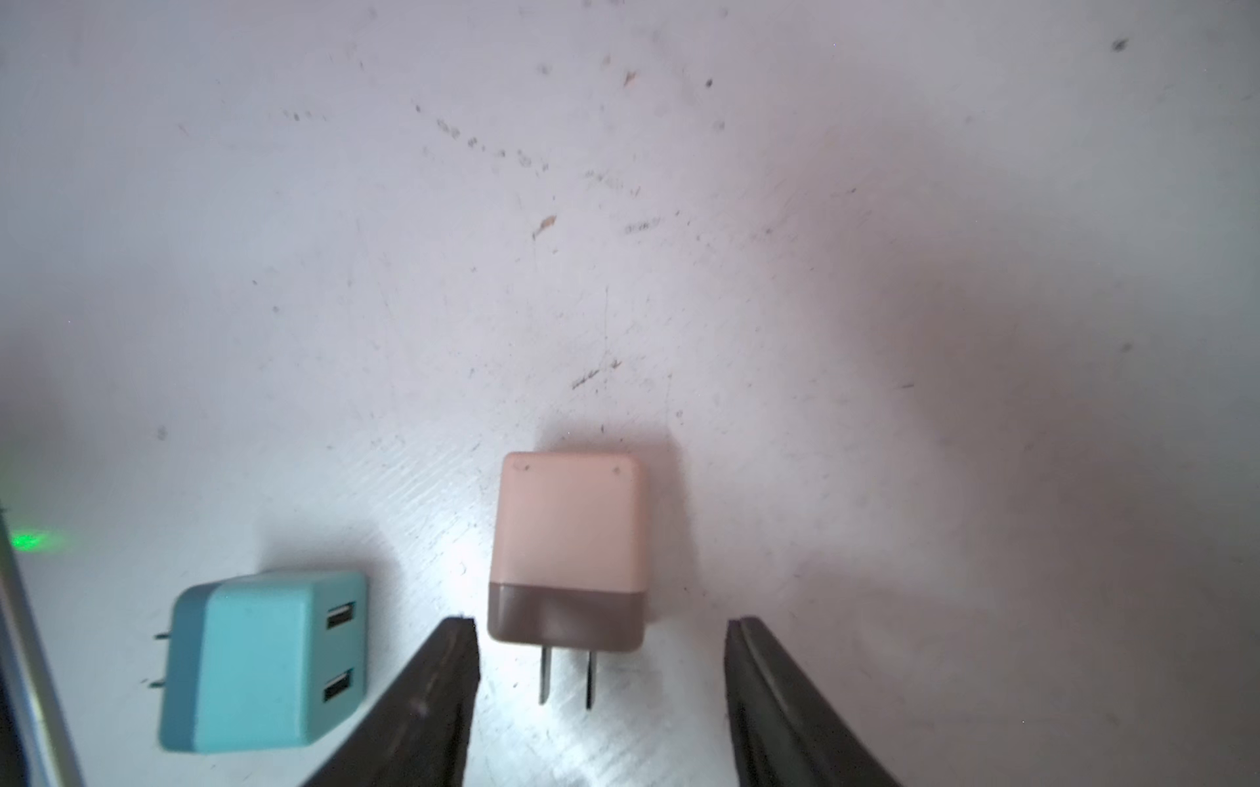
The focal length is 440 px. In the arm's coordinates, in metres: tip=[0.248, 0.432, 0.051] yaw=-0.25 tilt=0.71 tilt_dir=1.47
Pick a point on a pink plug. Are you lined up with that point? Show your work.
Pink plug: pixel (570, 531)
Spot straight below the gripper: (621, 630)
Error right in the picture: about -0.014 m
Error up in the picture: about 0.021 m
Picture right, in the arm's axes = (cos(yaw), sin(yaw)) = (cos(-0.25), sin(-0.25)) = (0.969, -0.247)
Picture up, in the arm's axes = (-sin(yaw), cos(yaw)) = (0.247, 0.969)
Move = error right * picture right + error up * picture up = -0.014 * (0.969, -0.247) + 0.021 * (0.247, 0.969) = (-0.008, 0.024) m
New position = tip + move = (0.248, 0.432) + (-0.008, 0.024) = (0.240, 0.456) m
Distance to move = sqrt((-0.008)^2 + 0.024^2) = 0.025 m
Lined up (within 0.02 m)? 0.025 >= 0.02, so no
